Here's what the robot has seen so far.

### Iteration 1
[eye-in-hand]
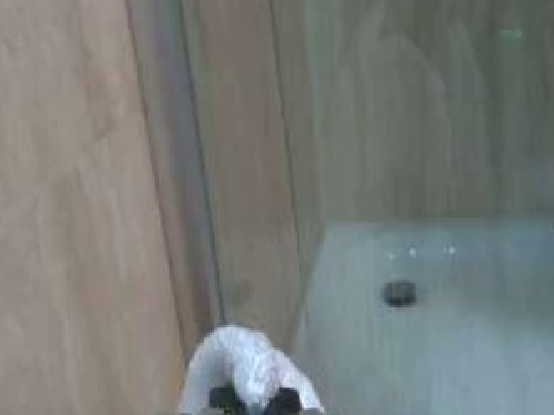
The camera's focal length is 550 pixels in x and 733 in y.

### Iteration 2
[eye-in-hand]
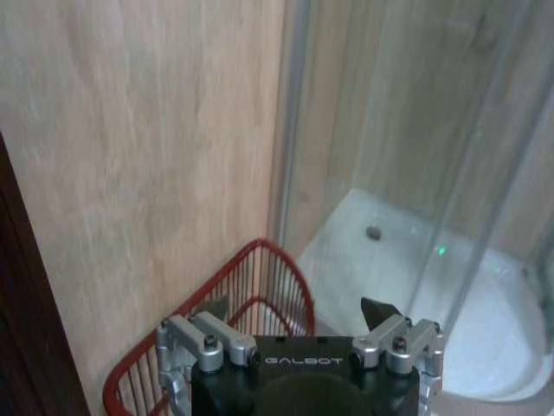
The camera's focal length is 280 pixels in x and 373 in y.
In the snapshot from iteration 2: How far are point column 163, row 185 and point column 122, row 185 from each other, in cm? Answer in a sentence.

A string stretched from point column 163, row 185 to point column 122, row 185 would measure 6.5 cm.

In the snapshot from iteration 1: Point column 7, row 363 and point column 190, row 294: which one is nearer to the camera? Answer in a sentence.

Weighing point column 7, row 363 against point column 190, row 294 for camera distance, the nearer is point column 7, row 363.

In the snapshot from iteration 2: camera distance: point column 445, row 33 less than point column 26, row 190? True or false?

False.

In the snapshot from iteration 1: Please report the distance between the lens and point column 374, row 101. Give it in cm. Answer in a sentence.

Along the camera's viewing axis, point column 374, row 101 is 48.0 cm out.

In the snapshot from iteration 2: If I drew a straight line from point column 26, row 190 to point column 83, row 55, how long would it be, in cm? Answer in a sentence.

The distance separating point column 26, row 190 and point column 83, row 55 is roughly 11.8 cm.

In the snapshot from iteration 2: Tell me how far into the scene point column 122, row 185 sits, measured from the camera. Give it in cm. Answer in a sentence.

From where the picture was taken, point column 122, row 185 is about 36.7 cm away.

